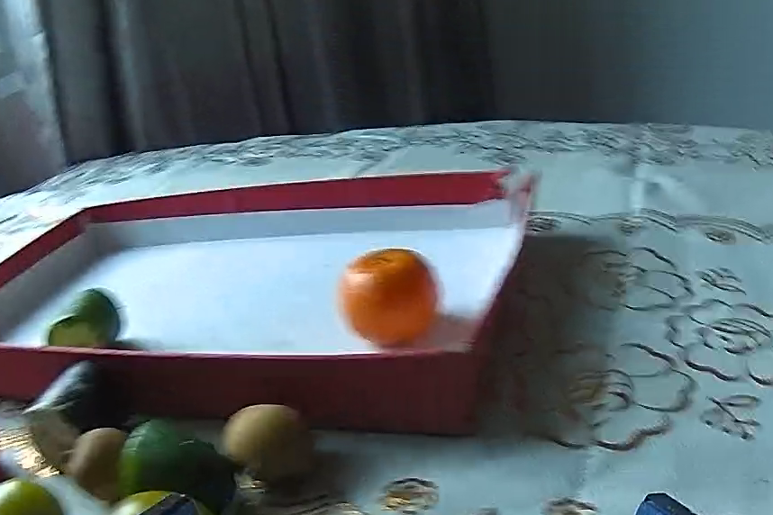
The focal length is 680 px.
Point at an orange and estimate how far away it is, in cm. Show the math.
Location: (386, 287)
Endpoints: (339, 297), (437, 297)
Apparent span = 437 - 339 = 98 px
Physical span ~ 4.1 cm
Depth = focal length * physical span / apparent span = 680 * 4.1 / 98 = 28.4 cm
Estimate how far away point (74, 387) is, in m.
0.238
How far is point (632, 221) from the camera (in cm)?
38.0
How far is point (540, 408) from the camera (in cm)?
24.2
